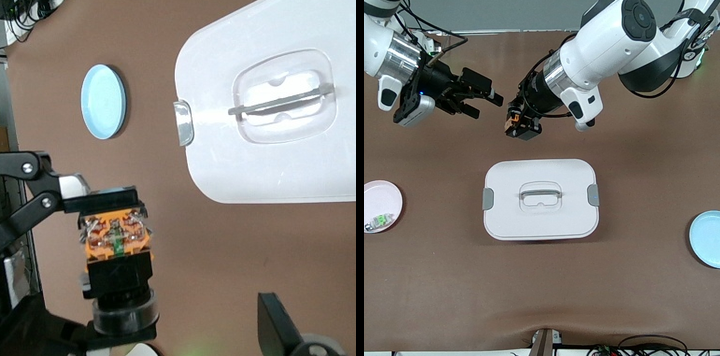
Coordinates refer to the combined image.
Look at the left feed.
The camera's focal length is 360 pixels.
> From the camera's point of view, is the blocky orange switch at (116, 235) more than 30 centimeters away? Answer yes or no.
no
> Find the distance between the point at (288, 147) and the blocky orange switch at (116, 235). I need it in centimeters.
~28.6 centimeters
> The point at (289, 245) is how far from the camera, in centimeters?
~60.4 centimeters
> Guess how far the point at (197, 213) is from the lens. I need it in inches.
~29.3 inches
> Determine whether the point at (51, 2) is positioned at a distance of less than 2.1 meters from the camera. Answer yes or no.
yes
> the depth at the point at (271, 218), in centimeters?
~62.1 centimeters
